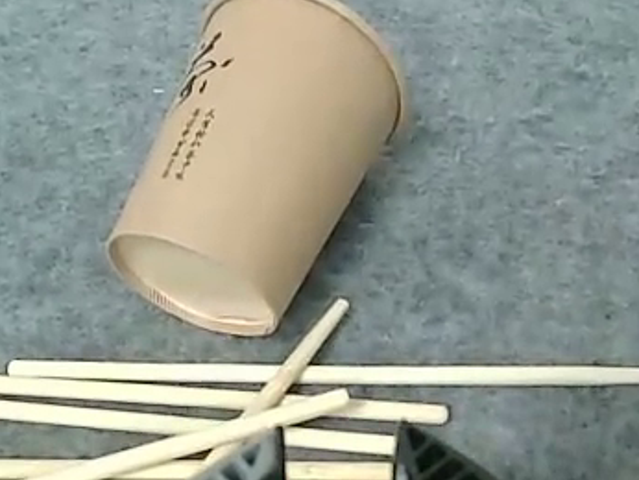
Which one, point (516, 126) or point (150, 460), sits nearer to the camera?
point (150, 460)

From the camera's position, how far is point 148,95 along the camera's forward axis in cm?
32.2

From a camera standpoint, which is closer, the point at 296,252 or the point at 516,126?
the point at 296,252

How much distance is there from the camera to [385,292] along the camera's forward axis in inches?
9.96

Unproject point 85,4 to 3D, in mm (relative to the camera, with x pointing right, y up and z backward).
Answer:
(-95, 96, -362)

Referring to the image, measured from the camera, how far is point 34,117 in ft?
1.051

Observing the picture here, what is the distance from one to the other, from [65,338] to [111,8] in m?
0.161

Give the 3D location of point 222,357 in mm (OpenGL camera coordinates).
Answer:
(-28, -34, -244)

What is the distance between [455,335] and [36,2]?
0.235 metres

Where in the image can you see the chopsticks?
(231, 401)

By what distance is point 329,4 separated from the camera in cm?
23.5

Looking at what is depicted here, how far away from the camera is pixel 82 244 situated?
0.917 feet

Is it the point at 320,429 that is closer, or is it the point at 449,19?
the point at 320,429

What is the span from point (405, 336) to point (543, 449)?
5.2 centimetres

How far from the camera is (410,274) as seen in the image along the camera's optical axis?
0.256 meters

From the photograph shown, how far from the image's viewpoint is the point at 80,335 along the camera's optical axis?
0.256m

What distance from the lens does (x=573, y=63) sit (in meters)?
0.308
